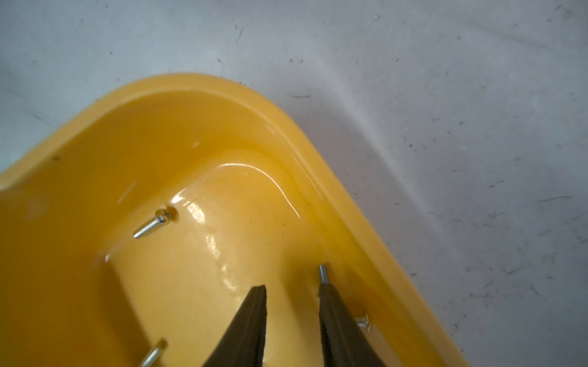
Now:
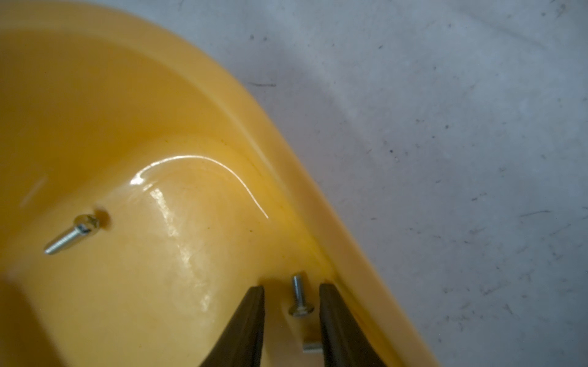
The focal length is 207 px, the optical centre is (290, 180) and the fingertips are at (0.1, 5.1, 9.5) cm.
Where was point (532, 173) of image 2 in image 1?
[549, 162]
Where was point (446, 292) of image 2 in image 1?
[469, 271]
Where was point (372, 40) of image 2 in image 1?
[390, 55]
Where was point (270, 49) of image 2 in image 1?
[306, 68]
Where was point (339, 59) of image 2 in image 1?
[362, 72]
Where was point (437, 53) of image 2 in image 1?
[449, 61]
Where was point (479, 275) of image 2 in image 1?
[501, 255]
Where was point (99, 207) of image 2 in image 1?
[170, 204]
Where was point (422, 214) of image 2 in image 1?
[442, 200]
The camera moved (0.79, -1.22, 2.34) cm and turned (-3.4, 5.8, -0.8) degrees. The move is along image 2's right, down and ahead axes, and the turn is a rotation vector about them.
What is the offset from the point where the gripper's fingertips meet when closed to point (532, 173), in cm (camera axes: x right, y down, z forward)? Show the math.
In image 1: (549, 162)
Lens distortion: small
With the camera's turn undone = (549, 162) rotated by (3.4, -5.8, 0.8) degrees = (503, 155)
Disparity in x = 503 - 532 = -29 px
Pixels from centre = 503 - 290 = 213 px
Depth = (focal length * move right - pixels from centre * move ahead) / disparity = (207 * 0.79 - 213 * 2.34) / (-29) = (163.53 - 498.42) / (-29) = -334.89 / (-29) = 11.5 cm
Right of the camera = (x - centre x) * depth / focal length = (532 - 290) * 11.5 / 207 = 13.4 cm
Down from the camera = (y - centre y) * depth / focal length = (173 - 180) * 11.5 / 207 = -0.4 cm
Offset = (right, down, depth) - fingertips = (13.4, -0.4, 11.5) - (0.1, 5.1, 9.5) = (13.3, -5.5, 2.0) cm
Between the fingers? no
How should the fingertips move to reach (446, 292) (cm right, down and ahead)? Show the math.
In image 1: (469, 271)
Lens distortion: small
With the camera's turn undone = (469, 271) rotated by (3.4, -5.8, 0.8) degrees = (431, 253)
Disparity in y = 253 - 292 = -39 px
Pixels from centre = 253 - 180 = 73 px
Depth = (focal length * move down - pixels from centre * move ahead) / disparity = (207 * (-1.22) - 73 * 2.34) / (-39) = (-252.54 - 170.82) / (-39) = -423.36 / (-39) = 10.9 cm
Right of the camera: about 8.3 cm
Down from the camera: about 5.5 cm
Offset = (right, down, depth) - fingertips = (8.3, 5.5, 10.9) - (0.1, 5.1, 9.5) = (8.2, 0.4, 1.4) cm
Between the fingers? no
